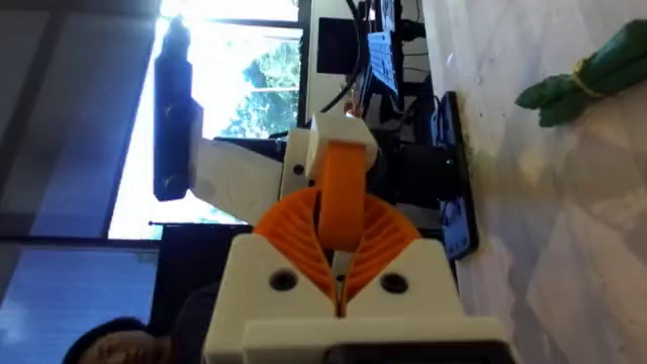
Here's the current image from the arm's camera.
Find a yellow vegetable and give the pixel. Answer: I can't tell, because I don't see any yellow vegetable.
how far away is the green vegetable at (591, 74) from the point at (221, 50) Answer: roughly 224 cm
